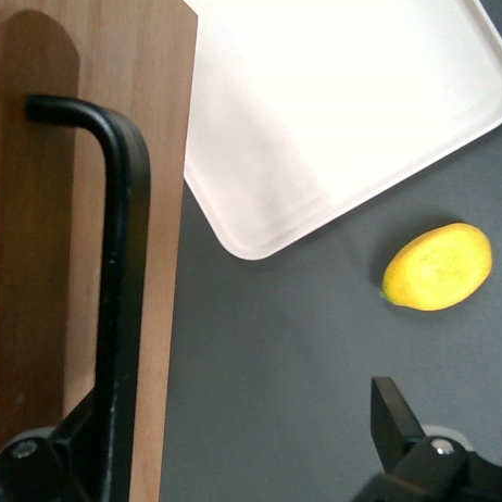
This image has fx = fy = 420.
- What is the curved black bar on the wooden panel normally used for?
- Pulling it open or closed
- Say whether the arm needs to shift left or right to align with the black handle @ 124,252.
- Left
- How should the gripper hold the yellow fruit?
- Gently, around its middle, without squeezing hard
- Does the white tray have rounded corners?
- Yes, the tray's visible corner is rounded.
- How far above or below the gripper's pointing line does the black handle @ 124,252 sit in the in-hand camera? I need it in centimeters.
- Up by 5.6 cm
